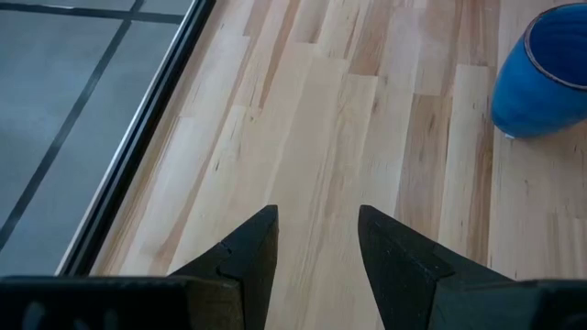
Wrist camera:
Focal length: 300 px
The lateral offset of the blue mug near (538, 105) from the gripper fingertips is 195 millimeters right.
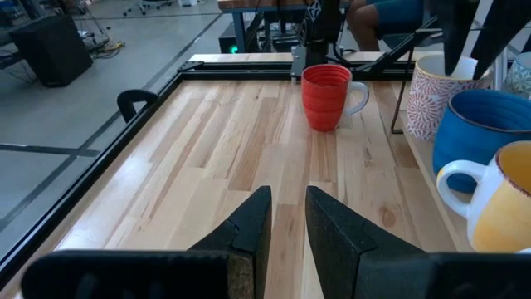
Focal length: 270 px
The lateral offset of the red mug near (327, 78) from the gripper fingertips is 97 millimeters right.
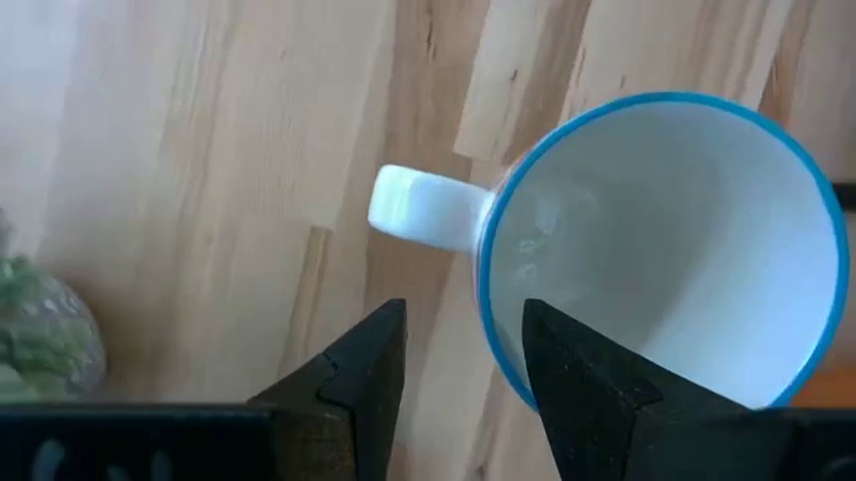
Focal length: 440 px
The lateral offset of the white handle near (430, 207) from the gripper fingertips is 10 millimeters left.
